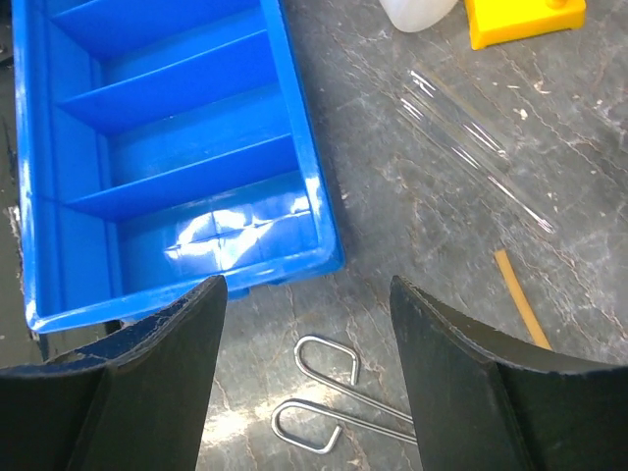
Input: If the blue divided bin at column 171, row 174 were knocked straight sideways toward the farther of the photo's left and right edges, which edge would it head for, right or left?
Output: right
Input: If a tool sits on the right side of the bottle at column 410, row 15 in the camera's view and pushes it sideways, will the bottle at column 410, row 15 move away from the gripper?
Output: no
